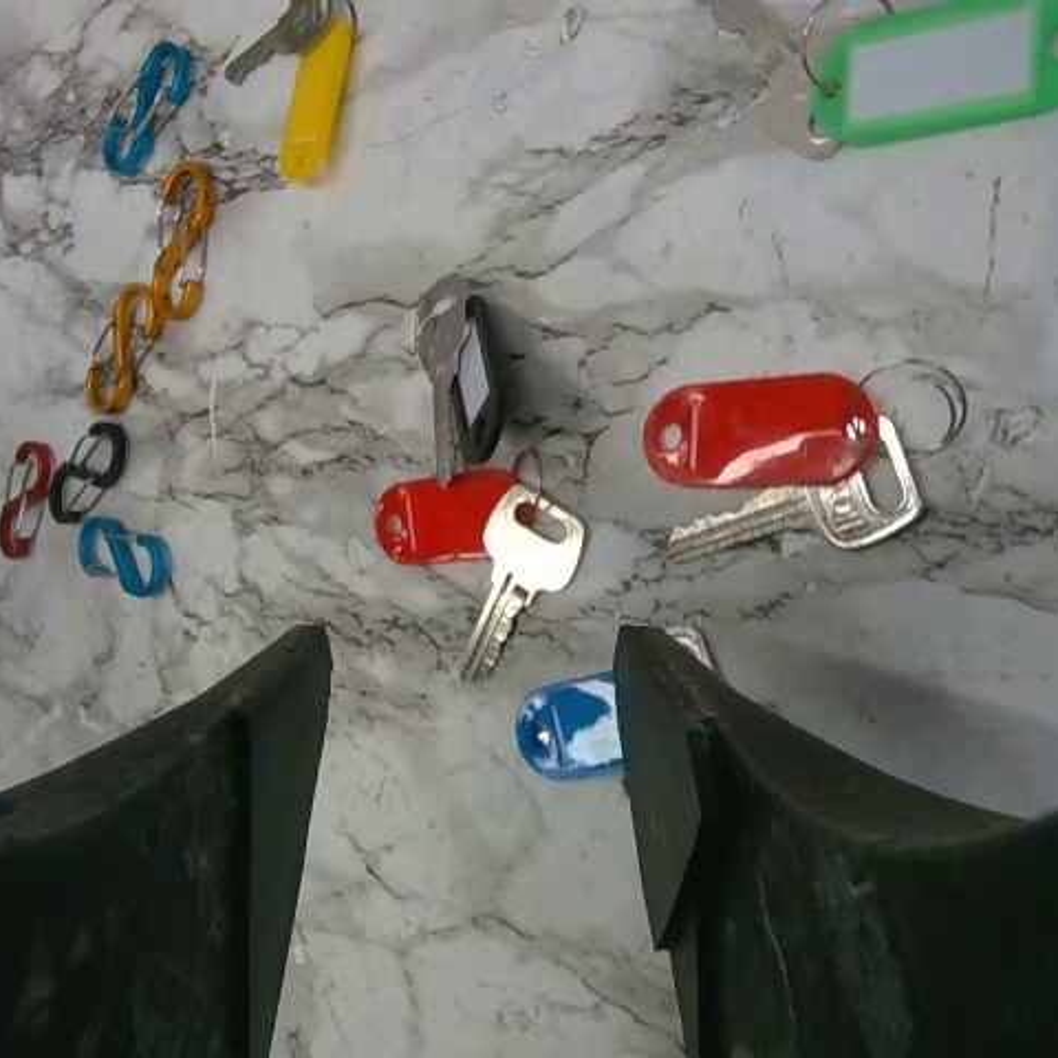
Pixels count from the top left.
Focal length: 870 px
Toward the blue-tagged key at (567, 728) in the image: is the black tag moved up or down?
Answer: down
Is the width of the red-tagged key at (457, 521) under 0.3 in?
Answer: No
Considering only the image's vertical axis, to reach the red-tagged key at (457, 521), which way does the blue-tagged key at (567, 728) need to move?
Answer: up
